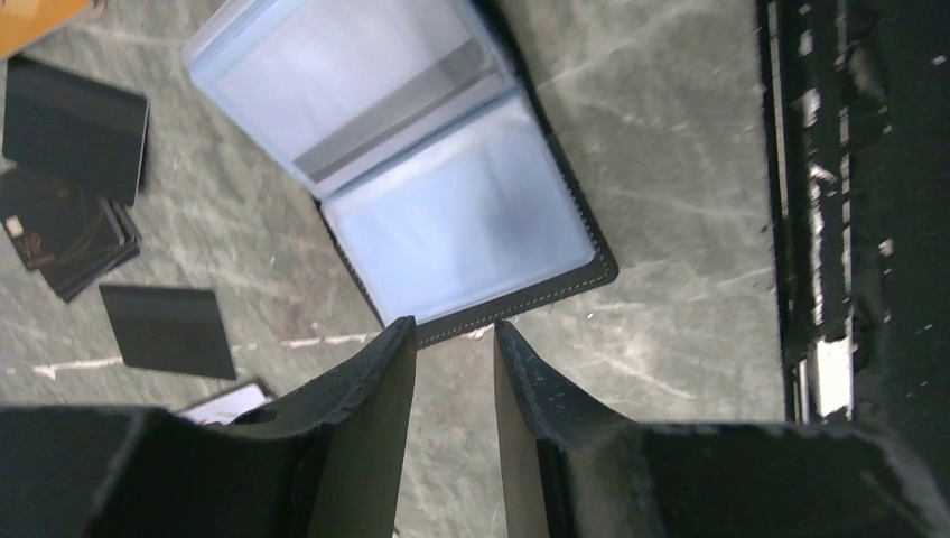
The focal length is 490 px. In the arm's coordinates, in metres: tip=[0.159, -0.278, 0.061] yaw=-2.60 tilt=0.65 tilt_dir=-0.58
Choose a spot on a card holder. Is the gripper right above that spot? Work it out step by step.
Card holder: pixel (378, 90)
Spot straight below the gripper: (494, 284)
Gap right in the image ≈ -0.037 m
Gap up in the image ≈ 0.070 m
Image right, in the arm's axes = (cos(yaw), sin(yaw)) = (cos(-2.60), sin(-2.60)) = (-0.857, -0.516)
Image up, in the arm's axes = (-sin(yaw), cos(yaw)) = (0.516, -0.857)
Move = gap right × image right + gap up × image up = -0.037 × (-0.857, -0.516) + 0.070 × (0.516, -0.857) = (0.068, -0.041) m
New position = tip + move = (0.159, -0.278) + (0.068, -0.041) = (0.227, -0.319) m
Distance to move = √(0.068² + (-0.041)²) = 0.079 m
Lined up (within 0.02 m)? 0.079 ≥ 0.02, so no
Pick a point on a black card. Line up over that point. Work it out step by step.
Black card: pixel (74, 120)
Spot straight below the gripper: (494, 284)
Gap right in the image ≈ -0.212 m
Gap up in the image ≈ 0.060 m
Image right, in the arm's axes = (cos(yaw), sin(yaw)) = (cos(-2.60), sin(-2.60)) = (-0.857, -0.516)
Image up, in the arm's axes = (-sin(yaw), cos(yaw)) = (0.516, -0.857)
Move = gap right × image right + gap up × image up = -0.212 × (-0.857, -0.516) + 0.060 × (0.516, -0.857) = (0.213, 0.058) m
New position = tip + move = (0.159, -0.278) + (0.213, 0.058) = (0.372, -0.220) m
Distance to move = √(0.213² + 0.058²) = 0.221 m
Lined up before moving (within 0.02 m)? 0.221 ≥ 0.02, so no
